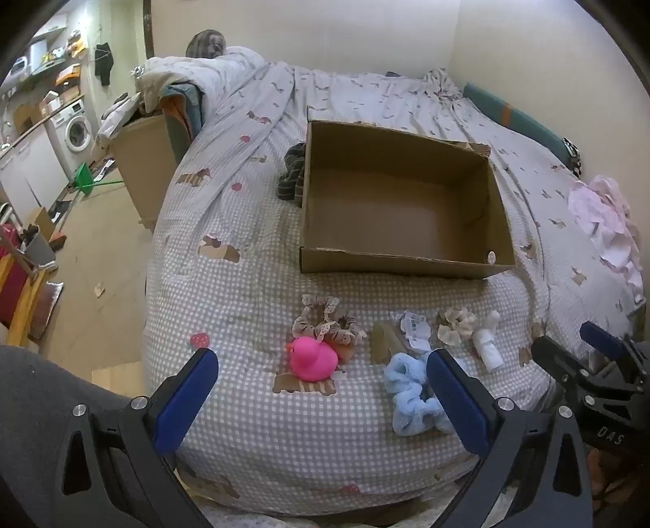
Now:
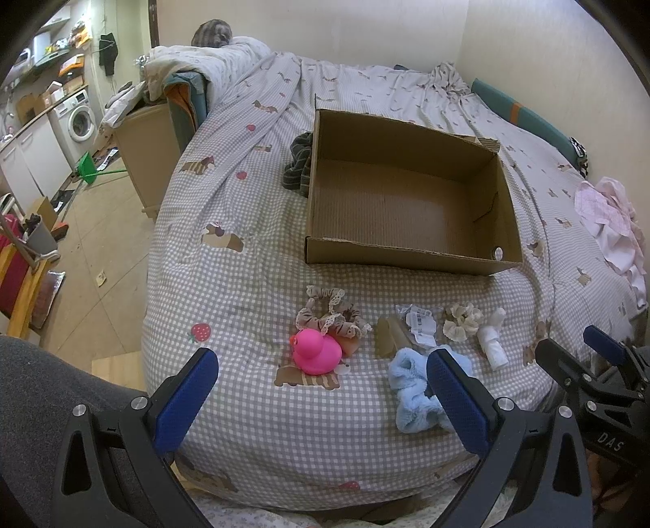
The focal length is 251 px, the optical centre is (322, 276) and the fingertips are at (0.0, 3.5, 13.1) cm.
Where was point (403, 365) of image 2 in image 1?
[398, 369]
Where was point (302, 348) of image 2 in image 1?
[299, 355]
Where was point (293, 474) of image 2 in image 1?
[294, 479]
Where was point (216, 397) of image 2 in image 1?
[216, 404]
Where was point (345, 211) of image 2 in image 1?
[338, 220]
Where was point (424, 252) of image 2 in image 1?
[416, 258]
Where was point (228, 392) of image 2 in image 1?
[228, 399]
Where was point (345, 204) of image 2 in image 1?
[338, 213]
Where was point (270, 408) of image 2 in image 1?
[269, 414]
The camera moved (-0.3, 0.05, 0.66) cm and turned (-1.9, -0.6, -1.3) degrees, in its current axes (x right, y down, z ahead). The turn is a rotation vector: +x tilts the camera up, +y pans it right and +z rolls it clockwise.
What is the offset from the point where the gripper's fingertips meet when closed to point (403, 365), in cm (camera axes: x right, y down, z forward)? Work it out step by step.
In image 1: (398, 369)
Lens distortion: small
With the camera's turn undone = (398, 369) rotated by (1.9, 0.6, 1.3) degrees = (398, 362)
Parallax in x = 398 - 403 = -5 px, too small to triangulate
Depth by eye ≈ 21.5 cm
Right of the camera ≈ 7.6 cm
Down from the camera ≈ 8.3 cm
Offset = (right, down, depth) - fingertips = (7.6, 8.3, 21.5) - (0.0, 3.5, 13.1) = (7.6, 4.8, 8.4) cm
Between the fingers? no
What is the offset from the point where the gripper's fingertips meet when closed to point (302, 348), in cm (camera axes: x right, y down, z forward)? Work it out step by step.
In image 1: (299, 355)
Lens distortion: small
With the camera's turn undone = (299, 355) rotated by (1.9, 0.6, 1.3) degrees = (300, 345)
Parallax in y = 345 - 348 = -3 px, too small to triangulate
Depth by eye ≈ 22.5 cm
Right of the camera = (x - centre x) * depth / focal length = (302 - 322) * 22.5 / 251 = -1.8 cm
Down from the camera = (y - centre y) * depth / focal length = (348 - 276) * 22.5 / 251 = 6.5 cm
Offset = (right, down, depth) - fingertips = (-1.8, 6.5, 22.5) - (0.0, 3.5, 13.1) = (-1.8, 3.0, 9.4) cm
Between the fingers? no
